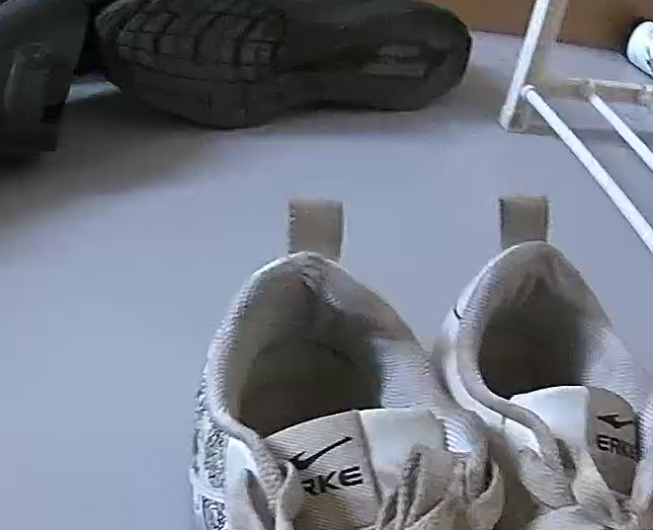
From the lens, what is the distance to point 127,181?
48.1cm

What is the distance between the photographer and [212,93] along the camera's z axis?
511 millimetres

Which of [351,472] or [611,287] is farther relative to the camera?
[611,287]

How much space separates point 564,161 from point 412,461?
0.417 m

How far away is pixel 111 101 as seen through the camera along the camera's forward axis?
56.2cm

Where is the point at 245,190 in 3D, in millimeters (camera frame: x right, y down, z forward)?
(-52, -49, 481)

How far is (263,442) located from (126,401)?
15.2cm

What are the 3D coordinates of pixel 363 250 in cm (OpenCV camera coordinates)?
(2.2, -0.9, 44.8)

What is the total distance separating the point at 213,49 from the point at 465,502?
15.00 inches

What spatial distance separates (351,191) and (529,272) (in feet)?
0.731

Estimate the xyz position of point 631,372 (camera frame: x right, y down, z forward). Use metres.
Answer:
(0.123, 0.038, 0.273)

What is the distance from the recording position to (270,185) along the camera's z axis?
0.488m

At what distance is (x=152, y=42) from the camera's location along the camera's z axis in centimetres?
47.6

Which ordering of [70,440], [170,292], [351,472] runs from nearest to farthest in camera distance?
[351,472] → [70,440] → [170,292]

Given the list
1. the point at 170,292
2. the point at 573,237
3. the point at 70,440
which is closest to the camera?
the point at 70,440

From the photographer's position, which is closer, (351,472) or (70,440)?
(351,472)

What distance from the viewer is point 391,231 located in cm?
46.3

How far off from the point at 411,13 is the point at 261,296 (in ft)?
1.144

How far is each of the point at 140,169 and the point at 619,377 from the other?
34.4 cm

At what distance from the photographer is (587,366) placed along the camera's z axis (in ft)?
0.968

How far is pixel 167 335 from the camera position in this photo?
0.379 m

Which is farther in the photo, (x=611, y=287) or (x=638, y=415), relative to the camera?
(x=611, y=287)

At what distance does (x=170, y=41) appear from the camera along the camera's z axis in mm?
479
